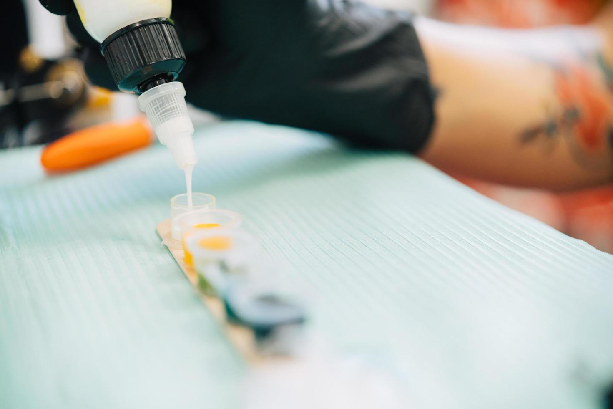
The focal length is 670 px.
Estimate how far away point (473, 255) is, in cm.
17.9
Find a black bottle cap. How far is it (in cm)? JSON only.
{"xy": [144, 54], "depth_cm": 18.8}
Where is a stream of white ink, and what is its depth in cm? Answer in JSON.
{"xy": [189, 184], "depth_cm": 19.8}
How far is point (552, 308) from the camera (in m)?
0.157
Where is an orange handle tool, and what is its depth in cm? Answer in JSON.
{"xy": [94, 145], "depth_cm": 25.9}
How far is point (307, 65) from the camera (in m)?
0.250
